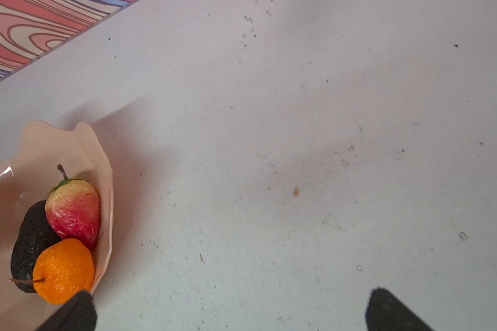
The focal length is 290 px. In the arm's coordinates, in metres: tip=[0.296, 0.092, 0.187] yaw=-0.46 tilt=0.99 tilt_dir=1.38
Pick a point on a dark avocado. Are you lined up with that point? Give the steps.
Dark avocado: pixel (32, 241)
Going straight down, the gripper lands at: (305, 300)
Error right in the picture ~ -0.267 m
Error up in the picture ~ 0.054 m
Picture right, in the arm's axes = (cos(yaw), sin(yaw)) = (cos(-0.46), sin(-0.46)) = (0.896, -0.444)
Picture up, in the arm's axes = (-sin(yaw), cos(yaw)) = (0.444, 0.896)
Move = error right * picture right + error up * picture up = -0.267 * (0.896, -0.444) + 0.054 * (0.444, 0.896) = (-0.215, 0.167) m
Goal = tip + move = (0.296, 0.092) + (-0.215, 0.167) = (0.081, 0.259) m
Distance to move = sqrt((-0.215)**2 + 0.167**2) = 0.272 m
Lined up (within 0.02 m)? 0.272 >= 0.02, so no
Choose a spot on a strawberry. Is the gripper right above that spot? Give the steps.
Strawberry: pixel (73, 211)
Going straight down, the gripper lands at: (305, 300)
Error right in the picture ~ -0.215 m
Error up in the picture ~ 0.078 m
Picture right, in the arm's axes = (cos(yaw), sin(yaw)) = (cos(-0.46), sin(-0.46)) = (0.896, -0.444)
Picture up, in the arm's axes = (-sin(yaw), cos(yaw)) = (0.444, 0.896)
Move = error right * picture right + error up * picture up = -0.215 * (0.896, -0.444) + 0.078 * (0.444, 0.896) = (-0.158, 0.165) m
Goal = tip + move = (0.296, 0.092) + (-0.158, 0.165) = (0.138, 0.257) m
Distance to move = sqrt((-0.158)**2 + 0.165**2) = 0.228 m
Lined up (within 0.02 m)? 0.228 >= 0.02, so no
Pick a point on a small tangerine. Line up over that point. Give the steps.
Small tangerine: pixel (63, 270)
Going straight down, the gripper lands at: (305, 300)
Error right in the picture ~ -0.204 m
Error up in the picture ~ 0.025 m
Picture right, in the arm's axes = (cos(yaw), sin(yaw)) = (cos(-0.46), sin(-0.46)) = (0.896, -0.444)
Picture up, in the arm's axes = (-sin(yaw), cos(yaw)) = (0.444, 0.896)
Move = error right * picture right + error up * picture up = -0.204 * (0.896, -0.444) + 0.025 * (0.444, 0.896) = (-0.172, 0.113) m
Goal = tip + move = (0.296, 0.092) + (-0.172, 0.113) = (0.124, 0.205) m
Distance to move = sqrt((-0.172)**2 + 0.113**2) = 0.206 m
Already lined up (within 0.02 m)? 0.206 >= 0.02, so no
